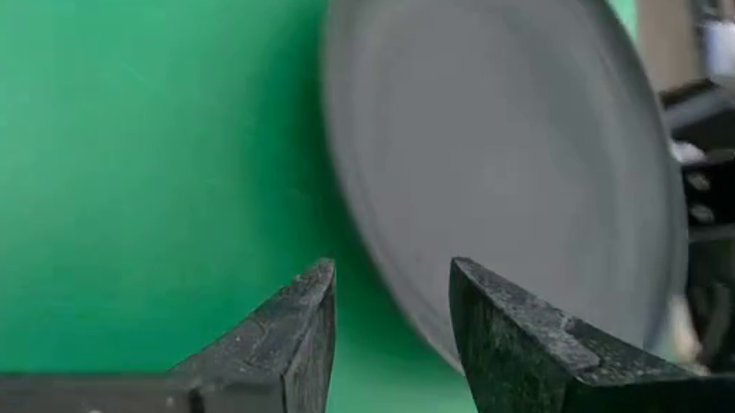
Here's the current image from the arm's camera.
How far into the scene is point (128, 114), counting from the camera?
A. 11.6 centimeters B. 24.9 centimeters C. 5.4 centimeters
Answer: A.
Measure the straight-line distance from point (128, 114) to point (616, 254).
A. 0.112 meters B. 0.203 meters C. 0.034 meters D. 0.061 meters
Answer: B.
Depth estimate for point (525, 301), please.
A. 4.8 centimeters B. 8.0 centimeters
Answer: B.
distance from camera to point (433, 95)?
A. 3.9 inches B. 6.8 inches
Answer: B.
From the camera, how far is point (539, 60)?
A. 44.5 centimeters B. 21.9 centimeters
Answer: B.
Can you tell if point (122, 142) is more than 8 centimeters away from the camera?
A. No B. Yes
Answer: B.
